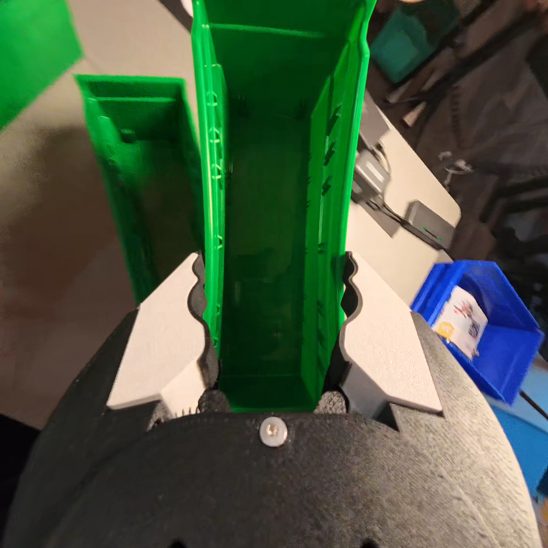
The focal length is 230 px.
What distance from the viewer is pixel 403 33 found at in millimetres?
1335

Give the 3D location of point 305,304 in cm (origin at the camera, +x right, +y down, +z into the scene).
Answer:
(3.0, 3.0, 22.4)

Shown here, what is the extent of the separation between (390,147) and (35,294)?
64.4cm

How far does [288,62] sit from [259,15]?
36 millimetres

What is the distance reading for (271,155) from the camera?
0.723 feet

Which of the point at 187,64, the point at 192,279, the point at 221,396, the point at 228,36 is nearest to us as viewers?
the point at 221,396

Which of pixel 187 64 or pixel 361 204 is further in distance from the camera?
pixel 361 204

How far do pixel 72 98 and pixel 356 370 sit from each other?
0.461 m

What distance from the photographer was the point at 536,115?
2026 mm

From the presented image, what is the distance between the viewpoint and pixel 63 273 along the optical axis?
30.5 cm

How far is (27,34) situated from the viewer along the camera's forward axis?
23.6cm

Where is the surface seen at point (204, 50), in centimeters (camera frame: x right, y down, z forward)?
(-4.0, -12.9, 13.3)

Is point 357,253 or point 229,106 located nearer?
point 229,106

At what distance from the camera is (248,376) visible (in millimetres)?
225

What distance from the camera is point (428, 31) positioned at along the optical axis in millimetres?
1287

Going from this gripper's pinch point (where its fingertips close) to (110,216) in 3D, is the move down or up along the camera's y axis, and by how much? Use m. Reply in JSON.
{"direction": "up", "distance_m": 0.065}

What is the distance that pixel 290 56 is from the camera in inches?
6.58

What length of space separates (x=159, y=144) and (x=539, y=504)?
3.265 ft

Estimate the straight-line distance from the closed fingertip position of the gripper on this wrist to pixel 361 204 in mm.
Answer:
371

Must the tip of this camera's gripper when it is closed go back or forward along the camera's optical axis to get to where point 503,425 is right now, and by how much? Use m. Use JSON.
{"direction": "forward", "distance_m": 0.323}

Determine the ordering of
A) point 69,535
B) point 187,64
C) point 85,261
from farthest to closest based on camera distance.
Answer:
point 187,64 → point 85,261 → point 69,535

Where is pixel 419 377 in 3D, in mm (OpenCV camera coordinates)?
(42, 30, 67)

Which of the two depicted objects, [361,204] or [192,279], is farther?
[361,204]

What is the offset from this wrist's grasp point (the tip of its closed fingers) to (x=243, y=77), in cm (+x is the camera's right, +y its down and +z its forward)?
(-2.3, -14.0, 2.8)

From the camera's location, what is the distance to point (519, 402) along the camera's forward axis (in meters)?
0.749

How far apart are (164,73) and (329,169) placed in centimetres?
35.0

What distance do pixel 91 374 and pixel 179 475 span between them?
0.041 metres
